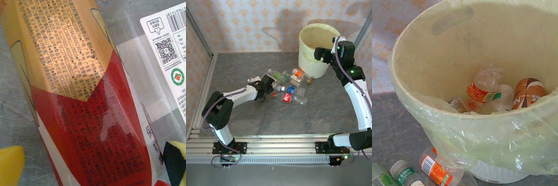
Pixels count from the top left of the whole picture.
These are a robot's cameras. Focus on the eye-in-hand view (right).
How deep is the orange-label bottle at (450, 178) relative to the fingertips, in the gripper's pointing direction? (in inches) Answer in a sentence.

Looking down the gripper's axis, the fingertips are behind the orange-label bottle at (450, 178) by 8.3 in.

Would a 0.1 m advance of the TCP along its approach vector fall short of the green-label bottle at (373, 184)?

yep

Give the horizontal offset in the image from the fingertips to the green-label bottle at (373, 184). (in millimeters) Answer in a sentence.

Laterally, the green-label bottle at (373, 184) lies away from the gripper tips by 173 mm left.

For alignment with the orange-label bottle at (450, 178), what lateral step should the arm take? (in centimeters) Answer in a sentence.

To line the gripper up with the orange-label bottle at (450, 178), it needs to move 1.3 cm left.

